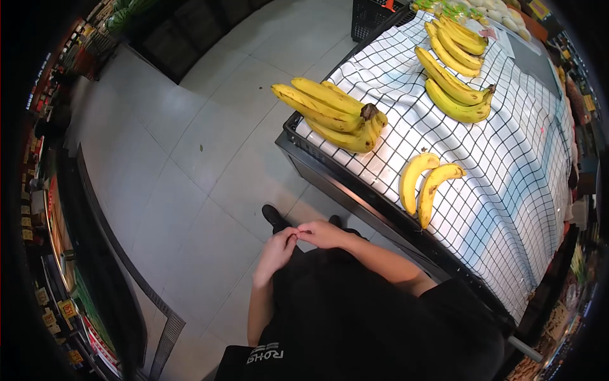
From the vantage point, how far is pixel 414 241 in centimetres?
53.1

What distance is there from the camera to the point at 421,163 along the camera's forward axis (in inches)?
16.31

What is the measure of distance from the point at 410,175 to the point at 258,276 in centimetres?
41.4

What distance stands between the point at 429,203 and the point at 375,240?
1010 mm

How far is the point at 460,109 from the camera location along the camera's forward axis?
1.075 ft

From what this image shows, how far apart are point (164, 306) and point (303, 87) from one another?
86.69 inches

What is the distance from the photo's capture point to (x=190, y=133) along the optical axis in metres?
1.341

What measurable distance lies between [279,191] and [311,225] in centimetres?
96.8

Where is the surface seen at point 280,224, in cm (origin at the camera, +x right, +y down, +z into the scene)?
(-21.6, 19.6, 123.8)

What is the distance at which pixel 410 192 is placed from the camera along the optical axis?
423 millimetres

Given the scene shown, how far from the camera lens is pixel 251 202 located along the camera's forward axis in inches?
54.98

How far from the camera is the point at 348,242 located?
0.419m

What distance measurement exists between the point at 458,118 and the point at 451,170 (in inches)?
5.31

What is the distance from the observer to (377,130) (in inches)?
13.93

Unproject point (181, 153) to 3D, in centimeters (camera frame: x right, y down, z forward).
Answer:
(-110.7, -33.8, 133.4)

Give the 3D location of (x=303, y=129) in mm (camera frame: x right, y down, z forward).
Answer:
(-24, -156, 453)

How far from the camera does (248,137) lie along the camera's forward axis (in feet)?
4.527

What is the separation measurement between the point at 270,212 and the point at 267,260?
2.971 ft
